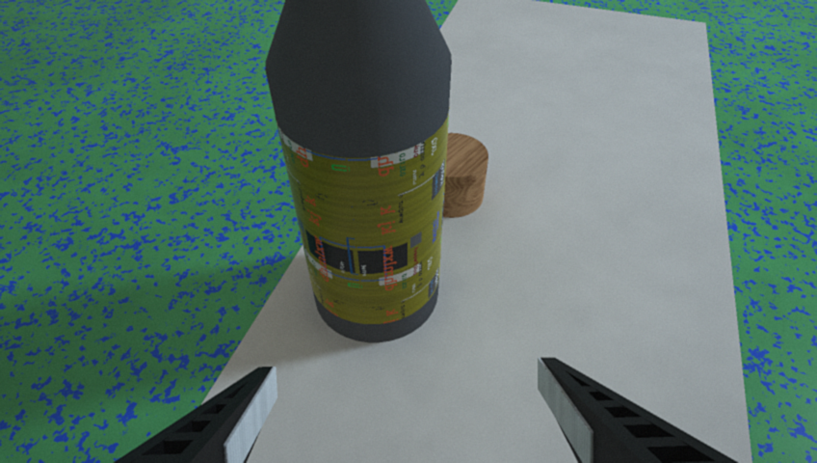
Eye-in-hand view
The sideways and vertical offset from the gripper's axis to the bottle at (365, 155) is 0.013 m left and 0.059 m up.
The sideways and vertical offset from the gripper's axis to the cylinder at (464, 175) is 0.032 m right and 0.051 m up.
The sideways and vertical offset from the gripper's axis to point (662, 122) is 0.177 m right and 0.085 m up.
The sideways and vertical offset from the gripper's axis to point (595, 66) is 0.150 m right and 0.132 m up.
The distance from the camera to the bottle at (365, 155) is 0.169 m.
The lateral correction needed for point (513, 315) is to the right.
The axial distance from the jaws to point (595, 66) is 0.293 m.
